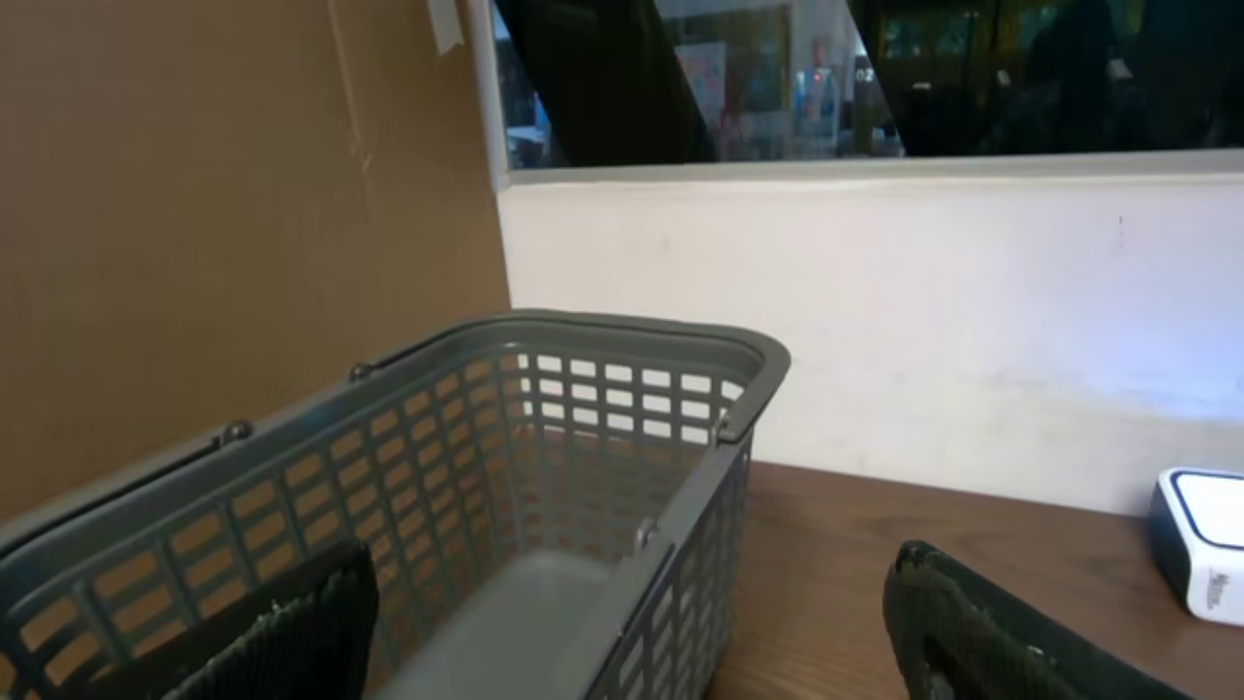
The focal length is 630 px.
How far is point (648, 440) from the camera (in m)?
0.545
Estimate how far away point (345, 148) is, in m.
0.615
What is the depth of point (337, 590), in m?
0.087
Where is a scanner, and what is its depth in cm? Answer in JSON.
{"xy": [1202, 545], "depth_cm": 54.0}
